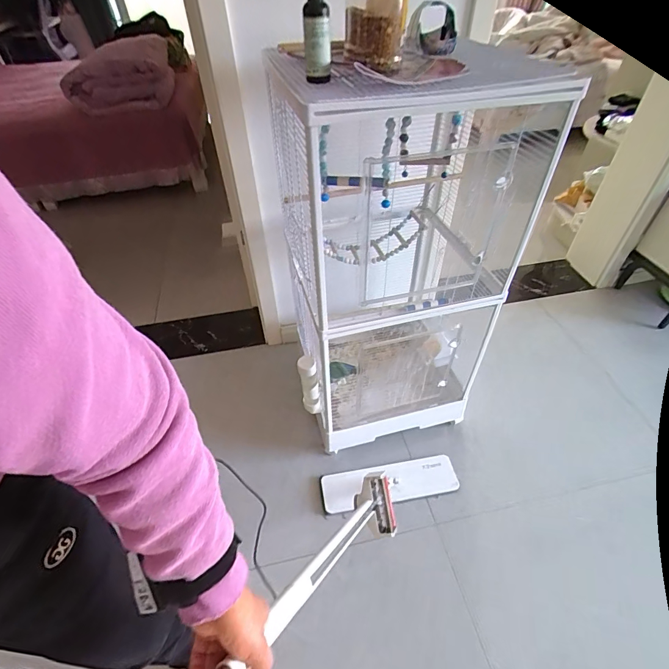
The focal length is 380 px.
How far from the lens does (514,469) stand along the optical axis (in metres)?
1.165

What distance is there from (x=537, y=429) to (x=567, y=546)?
1.149ft

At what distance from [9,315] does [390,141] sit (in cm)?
76.3

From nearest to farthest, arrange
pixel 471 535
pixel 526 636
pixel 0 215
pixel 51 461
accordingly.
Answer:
1. pixel 0 215
2. pixel 51 461
3. pixel 526 636
4. pixel 471 535

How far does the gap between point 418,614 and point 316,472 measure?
430mm

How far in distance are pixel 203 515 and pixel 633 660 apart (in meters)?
1.107

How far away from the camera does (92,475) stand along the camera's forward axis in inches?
10.45

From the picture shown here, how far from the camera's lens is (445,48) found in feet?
2.294

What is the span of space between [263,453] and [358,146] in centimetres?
91.3

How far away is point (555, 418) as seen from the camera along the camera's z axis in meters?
1.275

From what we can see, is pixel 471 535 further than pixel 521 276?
No

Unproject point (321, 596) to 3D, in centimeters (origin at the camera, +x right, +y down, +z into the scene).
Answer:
(-3.2, 64.2, 94.1)

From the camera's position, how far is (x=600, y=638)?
89.1 centimetres

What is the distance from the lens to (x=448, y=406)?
1176 mm

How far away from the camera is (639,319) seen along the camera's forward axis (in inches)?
59.79

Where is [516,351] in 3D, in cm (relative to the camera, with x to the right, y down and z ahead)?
(67.6, 6.5, 143.2)

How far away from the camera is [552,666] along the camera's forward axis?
2.810 ft

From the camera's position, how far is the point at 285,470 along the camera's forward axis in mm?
1174

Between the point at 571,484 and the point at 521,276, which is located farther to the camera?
the point at 521,276

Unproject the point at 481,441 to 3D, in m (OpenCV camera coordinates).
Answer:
(0.470, 0.341, 1.231)

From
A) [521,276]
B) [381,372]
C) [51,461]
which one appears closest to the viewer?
[51,461]

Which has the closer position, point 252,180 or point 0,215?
point 0,215
